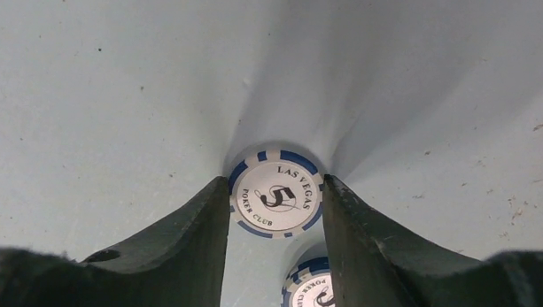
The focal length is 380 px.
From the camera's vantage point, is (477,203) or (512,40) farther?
(477,203)

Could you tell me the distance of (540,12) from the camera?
12.1cm

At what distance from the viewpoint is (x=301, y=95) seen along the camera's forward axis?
13.5 cm

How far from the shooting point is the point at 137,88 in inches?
5.30

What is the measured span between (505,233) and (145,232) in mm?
149

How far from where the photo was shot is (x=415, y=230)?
161mm

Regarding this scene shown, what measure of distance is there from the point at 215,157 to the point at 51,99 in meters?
0.062

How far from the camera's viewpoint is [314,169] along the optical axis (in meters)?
0.147

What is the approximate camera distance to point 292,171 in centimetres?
14.6

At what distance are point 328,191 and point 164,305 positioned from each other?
0.077 m

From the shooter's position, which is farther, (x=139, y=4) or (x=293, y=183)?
(x=293, y=183)

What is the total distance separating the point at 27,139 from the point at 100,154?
27 millimetres

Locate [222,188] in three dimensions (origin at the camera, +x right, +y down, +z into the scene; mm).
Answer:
(-17, 12, 132)

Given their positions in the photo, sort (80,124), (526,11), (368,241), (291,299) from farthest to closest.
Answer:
(291,299)
(80,124)
(526,11)
(368,241)

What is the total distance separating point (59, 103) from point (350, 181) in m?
0.113

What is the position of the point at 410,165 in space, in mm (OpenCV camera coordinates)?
(54, 5, 148)

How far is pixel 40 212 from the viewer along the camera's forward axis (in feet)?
0.523

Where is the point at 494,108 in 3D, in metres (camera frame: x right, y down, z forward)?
(0.081, -0.016, 0.136)

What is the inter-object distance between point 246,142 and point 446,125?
7.4 centimetres

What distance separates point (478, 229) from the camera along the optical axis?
0.528ft

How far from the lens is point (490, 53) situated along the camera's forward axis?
12.7cm

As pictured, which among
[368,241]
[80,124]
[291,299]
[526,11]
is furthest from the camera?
[291,299]

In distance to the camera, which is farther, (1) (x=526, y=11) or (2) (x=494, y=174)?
(2) (x=494, y=174)
